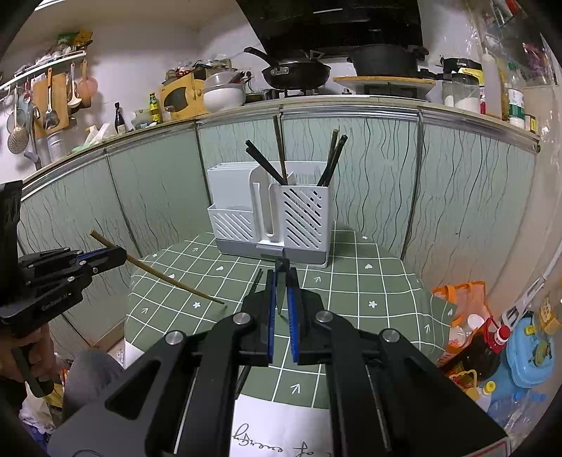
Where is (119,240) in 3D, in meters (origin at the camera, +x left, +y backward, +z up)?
(0.616, -0.672, -0.059)

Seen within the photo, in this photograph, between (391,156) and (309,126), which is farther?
(309,126)

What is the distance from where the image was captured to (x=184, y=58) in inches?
45.46

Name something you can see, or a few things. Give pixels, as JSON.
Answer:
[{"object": "brown chopstick", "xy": [157, 273]}, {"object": "written paper sheet", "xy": [281, 436]}]

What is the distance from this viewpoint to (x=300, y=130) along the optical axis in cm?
66.0

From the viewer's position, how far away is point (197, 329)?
294mm

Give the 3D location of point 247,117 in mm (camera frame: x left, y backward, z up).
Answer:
(117, -733, 399)

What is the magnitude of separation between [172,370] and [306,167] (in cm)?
38.9

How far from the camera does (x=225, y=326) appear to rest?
7.4cm

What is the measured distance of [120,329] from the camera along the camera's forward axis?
0.683m

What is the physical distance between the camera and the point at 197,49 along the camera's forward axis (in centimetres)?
121.1

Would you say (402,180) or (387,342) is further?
(402,180)

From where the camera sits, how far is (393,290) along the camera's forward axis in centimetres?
32.4

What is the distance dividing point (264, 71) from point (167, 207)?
2.464ft

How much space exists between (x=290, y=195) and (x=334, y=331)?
0.290 metres

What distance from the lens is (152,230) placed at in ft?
2.647

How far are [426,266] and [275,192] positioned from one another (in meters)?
0.604

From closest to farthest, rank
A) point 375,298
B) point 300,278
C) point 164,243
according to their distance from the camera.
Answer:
1. point 375,298
2. point 300,278
3. point 164,243
